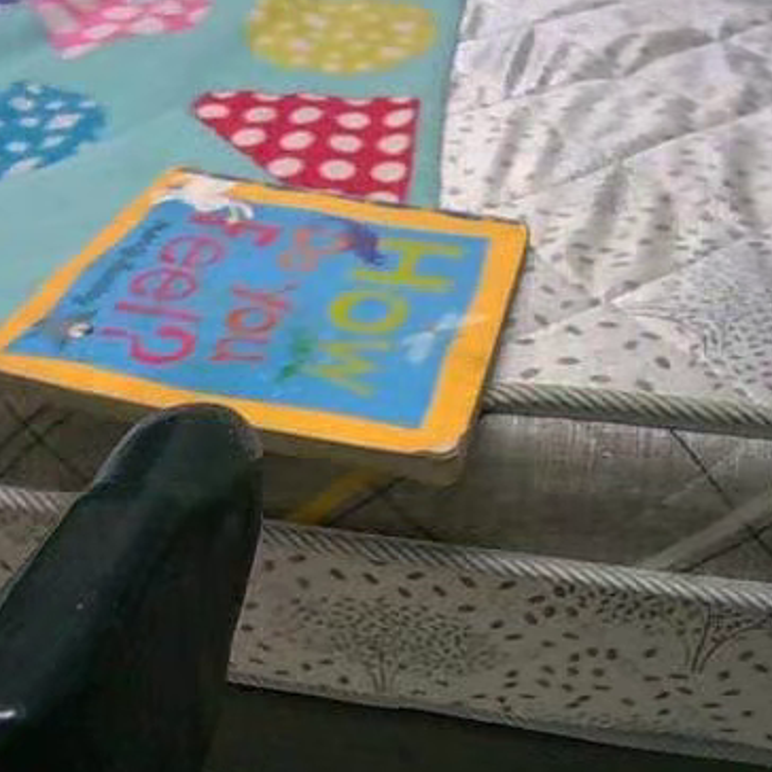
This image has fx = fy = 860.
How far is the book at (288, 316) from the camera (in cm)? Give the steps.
Real size ≈ 18.8 cm
Endpoints: (57, 273), (491, 355)
Size in pixels = √((491 − 57)² + (355 − 273)²) = 442 px
Depth = focal length × real size / size in pixels = 860 × 18.8 / 442 = 36.6 cm
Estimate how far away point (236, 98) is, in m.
0.515
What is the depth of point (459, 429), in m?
0.305
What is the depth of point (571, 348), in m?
0.360
